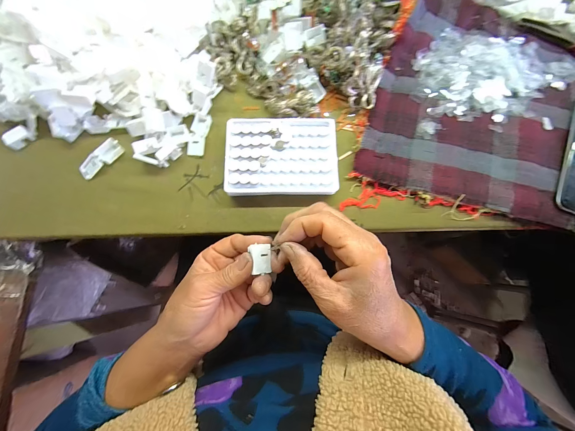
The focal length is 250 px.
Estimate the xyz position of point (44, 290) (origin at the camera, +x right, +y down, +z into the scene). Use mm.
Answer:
(-761, 235, 791)

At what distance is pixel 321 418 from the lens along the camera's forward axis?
18.0 cm

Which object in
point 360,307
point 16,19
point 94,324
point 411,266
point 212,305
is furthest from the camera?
point 411,266

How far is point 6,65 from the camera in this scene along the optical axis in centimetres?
30.0

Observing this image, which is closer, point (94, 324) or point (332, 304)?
point (332, 304)

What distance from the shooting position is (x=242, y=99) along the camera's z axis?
13.44 inches

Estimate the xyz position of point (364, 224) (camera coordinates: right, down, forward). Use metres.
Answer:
(0.092, 0.011, 0.303)

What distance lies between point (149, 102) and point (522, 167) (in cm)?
45.5

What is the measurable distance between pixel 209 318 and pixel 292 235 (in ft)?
0.374

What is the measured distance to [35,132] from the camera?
31.3cm

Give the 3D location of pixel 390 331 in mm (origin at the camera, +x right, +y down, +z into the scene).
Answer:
(79, 89, 193)

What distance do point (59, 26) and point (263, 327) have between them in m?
0.422

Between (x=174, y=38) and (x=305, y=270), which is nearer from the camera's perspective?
(x=305, y=270)

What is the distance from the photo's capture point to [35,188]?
0.295m

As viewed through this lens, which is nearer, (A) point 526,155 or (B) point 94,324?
(A) point 526,155

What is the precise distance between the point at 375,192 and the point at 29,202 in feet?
1.337

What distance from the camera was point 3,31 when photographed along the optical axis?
0.298 metres

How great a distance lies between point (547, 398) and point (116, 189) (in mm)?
931

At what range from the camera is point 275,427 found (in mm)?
193

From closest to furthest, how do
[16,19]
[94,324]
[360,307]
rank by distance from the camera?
[360,307] < [16,19] < [94,324]

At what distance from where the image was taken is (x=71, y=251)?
2.865ft

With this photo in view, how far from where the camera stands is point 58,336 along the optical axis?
41.8cm

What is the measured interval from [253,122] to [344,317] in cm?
23.7
